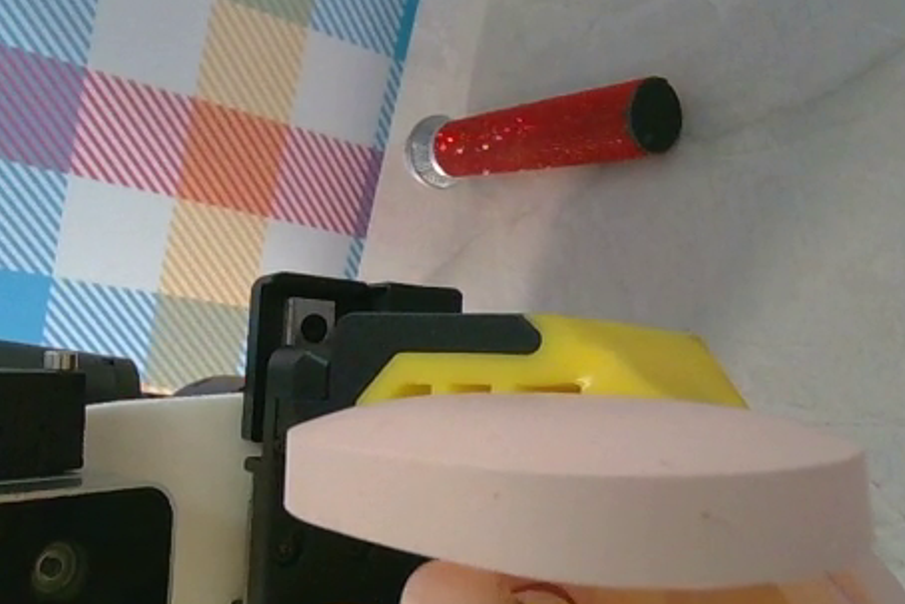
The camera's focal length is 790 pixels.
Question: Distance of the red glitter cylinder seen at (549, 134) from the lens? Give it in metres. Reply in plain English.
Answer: Relative to the camera, the red glitter cylinder seen at (549, 134) sits at a depth of 0.439 metres.

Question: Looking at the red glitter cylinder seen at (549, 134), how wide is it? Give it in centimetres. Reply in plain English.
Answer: To fit around the red glitter cylinder seen at (549, 134), the fingers should spread 3.7 centimetres.

